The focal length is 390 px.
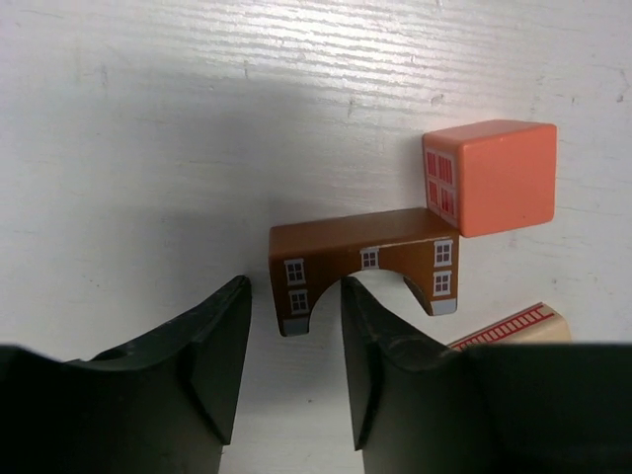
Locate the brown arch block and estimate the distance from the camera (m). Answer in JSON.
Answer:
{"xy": [365, 242], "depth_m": 0.119}

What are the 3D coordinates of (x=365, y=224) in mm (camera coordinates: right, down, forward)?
(20, -6, 133)

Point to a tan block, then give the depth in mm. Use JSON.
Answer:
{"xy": [513, 324], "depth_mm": 162}

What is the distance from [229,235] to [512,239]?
0.111 meters

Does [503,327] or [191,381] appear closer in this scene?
[191,381]

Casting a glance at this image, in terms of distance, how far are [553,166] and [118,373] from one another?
0.123 metres

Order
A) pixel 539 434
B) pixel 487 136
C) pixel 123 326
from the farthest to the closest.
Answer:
1. pixel 123 326
2. pixel 487 136
3. pixel 539 434

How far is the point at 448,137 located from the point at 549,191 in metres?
0.034

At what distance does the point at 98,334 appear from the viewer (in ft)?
0.502

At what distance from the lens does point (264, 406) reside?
0.566 ft

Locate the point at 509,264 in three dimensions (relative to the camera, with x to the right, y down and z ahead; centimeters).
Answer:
(8.2, 1.0, 15.8)

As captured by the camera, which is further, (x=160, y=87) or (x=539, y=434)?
(x=160, y=87)

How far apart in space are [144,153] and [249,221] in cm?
4.2

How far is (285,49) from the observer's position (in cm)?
12.4

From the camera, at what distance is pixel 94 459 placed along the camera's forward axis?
4.8 centimetres

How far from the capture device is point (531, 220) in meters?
0.119

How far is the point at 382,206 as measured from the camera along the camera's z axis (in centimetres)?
14.5

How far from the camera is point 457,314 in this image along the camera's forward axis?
16.4 centimetres

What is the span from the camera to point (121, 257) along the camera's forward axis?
0.469 feet
